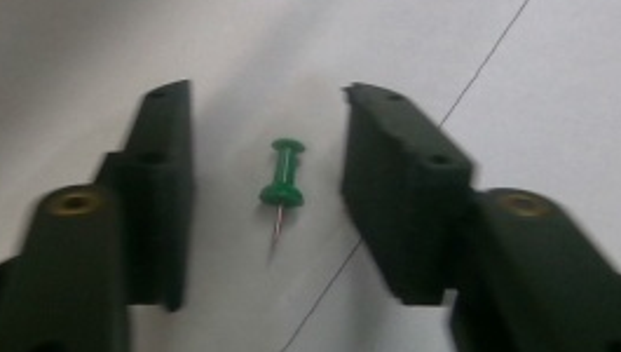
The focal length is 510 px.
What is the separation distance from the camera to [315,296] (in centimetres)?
10.2

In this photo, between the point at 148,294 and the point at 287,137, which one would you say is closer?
the point at 148,294

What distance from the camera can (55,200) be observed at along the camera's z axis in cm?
6.7

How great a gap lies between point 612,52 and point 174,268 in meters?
0.115

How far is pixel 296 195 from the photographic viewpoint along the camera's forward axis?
0.103m

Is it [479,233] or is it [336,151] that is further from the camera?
[336,151]

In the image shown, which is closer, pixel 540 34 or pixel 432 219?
pixel 432 219

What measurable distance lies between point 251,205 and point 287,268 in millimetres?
15

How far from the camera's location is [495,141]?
0.388 ft

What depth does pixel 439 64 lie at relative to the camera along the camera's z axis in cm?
12.1

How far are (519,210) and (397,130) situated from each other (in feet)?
0.067

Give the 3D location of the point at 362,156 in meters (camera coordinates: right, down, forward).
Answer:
(0.009, -0.003, 0.090)

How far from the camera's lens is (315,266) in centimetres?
10.3

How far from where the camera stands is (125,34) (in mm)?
107

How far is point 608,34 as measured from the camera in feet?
0.433

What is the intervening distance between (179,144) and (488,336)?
0.051m

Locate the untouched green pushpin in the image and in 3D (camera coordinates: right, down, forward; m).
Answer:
(280, 177), at (-0.006, 0.000, 0.103)

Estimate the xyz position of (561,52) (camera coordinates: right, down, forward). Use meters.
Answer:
(0.058, -0.029, 0.128)
